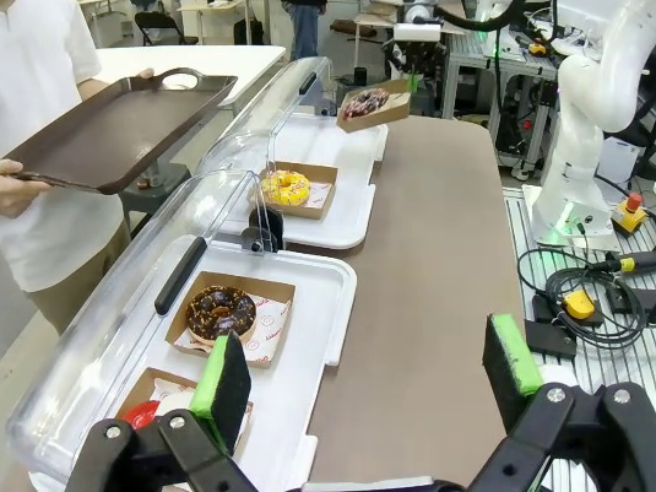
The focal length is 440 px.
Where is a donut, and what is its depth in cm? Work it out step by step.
Location: (218, 311)
Edges: (186, 314), (255, 314)
Apparent size = 255 - 186 = 69 px
Real size: about 9.2 cm
Depth = focal length * real size / apparent size = 440 * 9.2 / 69 = 58.7 cm
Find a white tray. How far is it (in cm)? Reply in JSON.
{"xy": [283, 394], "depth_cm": 49.2}
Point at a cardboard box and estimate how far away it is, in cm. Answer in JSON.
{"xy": [395, 111], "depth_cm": 80.0}
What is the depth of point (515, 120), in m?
2.711
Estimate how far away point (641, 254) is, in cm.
82.9
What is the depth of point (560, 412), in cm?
8.9
